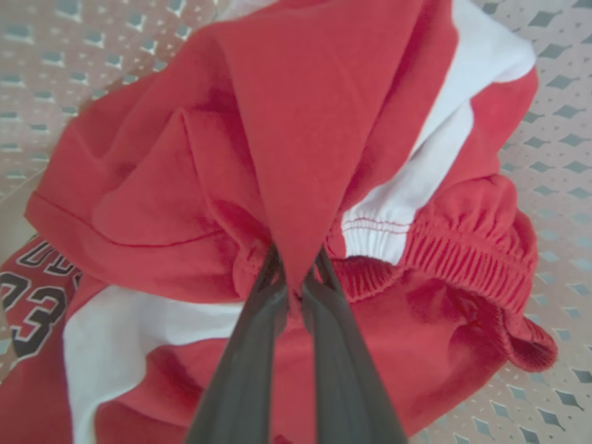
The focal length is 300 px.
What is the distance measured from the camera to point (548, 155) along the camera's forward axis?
0.431ft

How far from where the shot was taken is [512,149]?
14.2 centimetres

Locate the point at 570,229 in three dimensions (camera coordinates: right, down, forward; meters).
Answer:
(0.126, 0.003, 0.133)

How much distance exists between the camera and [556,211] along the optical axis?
136 mm

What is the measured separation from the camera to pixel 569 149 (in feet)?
0.408

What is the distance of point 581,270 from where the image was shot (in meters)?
0.132

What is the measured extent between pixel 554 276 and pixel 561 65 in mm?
95

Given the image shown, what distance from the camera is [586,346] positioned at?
0.124 meters

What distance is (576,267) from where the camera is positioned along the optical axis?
134 mm

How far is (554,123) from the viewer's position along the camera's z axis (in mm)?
124

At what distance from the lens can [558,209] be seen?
0.135 meters

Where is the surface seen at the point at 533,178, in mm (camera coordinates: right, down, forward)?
(113, -21, 140)

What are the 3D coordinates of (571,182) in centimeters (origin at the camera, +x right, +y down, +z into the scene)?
(12.2, -1.7, 12.8)
